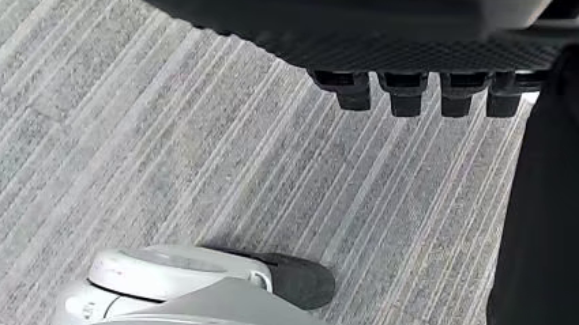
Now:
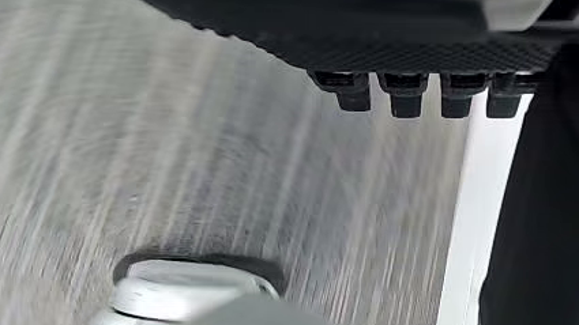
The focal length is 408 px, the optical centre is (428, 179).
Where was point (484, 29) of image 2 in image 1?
on the gripper
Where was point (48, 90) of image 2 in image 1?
[184, 66]
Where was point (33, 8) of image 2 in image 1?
out of view
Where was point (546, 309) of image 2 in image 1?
on the gripper
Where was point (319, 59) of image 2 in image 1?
on the gripper
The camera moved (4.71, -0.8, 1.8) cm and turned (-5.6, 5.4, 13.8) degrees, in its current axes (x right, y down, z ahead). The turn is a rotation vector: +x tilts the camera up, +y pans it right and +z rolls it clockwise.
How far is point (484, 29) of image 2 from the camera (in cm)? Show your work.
Match in image 1: it moves with the camera, so can't triangulate
Depth: about 5.8 cm
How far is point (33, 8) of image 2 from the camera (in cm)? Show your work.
Match in image 1: out of view, so can't triangulate
Depth: about 51.1 cm
